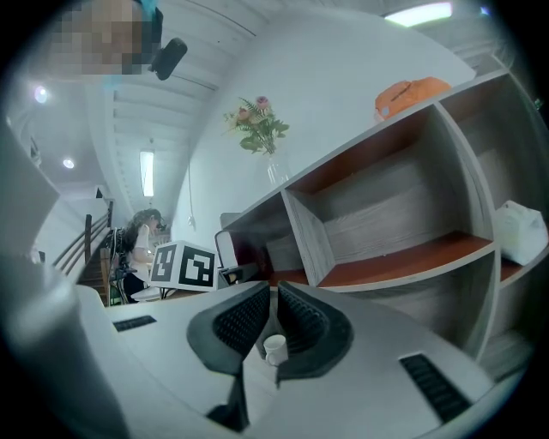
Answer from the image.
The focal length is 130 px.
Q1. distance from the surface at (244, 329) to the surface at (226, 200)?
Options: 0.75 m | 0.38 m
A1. 0.75 m

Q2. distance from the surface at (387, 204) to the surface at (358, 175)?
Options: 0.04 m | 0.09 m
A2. 0.09 m

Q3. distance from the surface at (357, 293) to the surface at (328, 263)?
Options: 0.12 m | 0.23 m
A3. 0.12 m

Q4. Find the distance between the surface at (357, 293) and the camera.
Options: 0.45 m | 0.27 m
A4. 0.27 m

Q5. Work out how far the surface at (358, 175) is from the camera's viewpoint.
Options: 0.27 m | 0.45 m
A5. 0.27 m

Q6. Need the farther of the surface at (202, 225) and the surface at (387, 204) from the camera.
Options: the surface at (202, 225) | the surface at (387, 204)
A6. the surface at (202, 225)

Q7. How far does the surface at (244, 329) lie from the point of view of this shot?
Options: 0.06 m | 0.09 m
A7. 0.06 m

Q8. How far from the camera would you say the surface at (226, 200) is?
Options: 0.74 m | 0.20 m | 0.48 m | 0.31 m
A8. 0.74 m

